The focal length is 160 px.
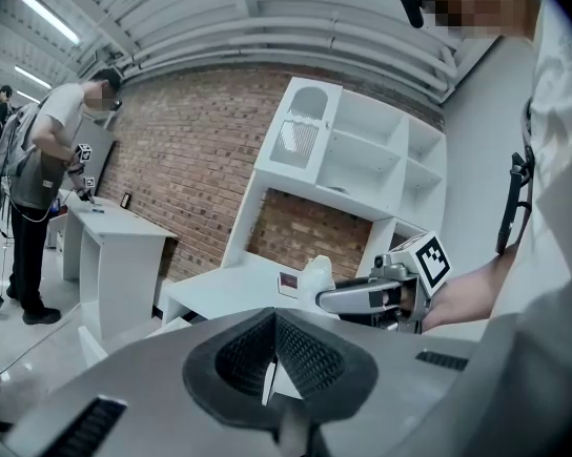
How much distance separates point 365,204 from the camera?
2.286 feet

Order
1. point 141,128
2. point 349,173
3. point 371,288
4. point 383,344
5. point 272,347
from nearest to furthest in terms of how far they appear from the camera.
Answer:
point 383,344, point 272,347, point 371,288, point 349,173, point 141,128

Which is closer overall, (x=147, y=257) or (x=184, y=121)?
(x=147, y=257)

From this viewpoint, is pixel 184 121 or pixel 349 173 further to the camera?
pixel 184 121

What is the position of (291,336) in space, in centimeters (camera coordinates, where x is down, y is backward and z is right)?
(6.6, -8.6, 0.4)

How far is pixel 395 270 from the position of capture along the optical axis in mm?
186

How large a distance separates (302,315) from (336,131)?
0.873 meters

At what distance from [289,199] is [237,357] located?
98.6 centimetres

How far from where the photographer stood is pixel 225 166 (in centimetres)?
106.5

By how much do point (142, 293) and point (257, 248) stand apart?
0.883m

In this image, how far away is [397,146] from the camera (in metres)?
0.761

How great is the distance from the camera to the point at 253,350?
0.262 feet

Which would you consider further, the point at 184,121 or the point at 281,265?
the point at 184,121

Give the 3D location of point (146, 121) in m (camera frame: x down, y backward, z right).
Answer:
(-1.202, -1.179, -1.507)

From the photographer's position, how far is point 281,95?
42.60 inches

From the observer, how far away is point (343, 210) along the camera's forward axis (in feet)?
3.098

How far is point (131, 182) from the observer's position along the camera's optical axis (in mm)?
1135

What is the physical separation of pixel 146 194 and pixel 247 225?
3.563 feet

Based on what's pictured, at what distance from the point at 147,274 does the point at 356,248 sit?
4.610ft

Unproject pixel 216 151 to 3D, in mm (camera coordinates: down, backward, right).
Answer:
(-592, -1079, -526)

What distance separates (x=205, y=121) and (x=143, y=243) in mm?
1091

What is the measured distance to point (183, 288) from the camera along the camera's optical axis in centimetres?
41.0

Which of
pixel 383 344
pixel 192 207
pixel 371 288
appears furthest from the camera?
pixel 192 207
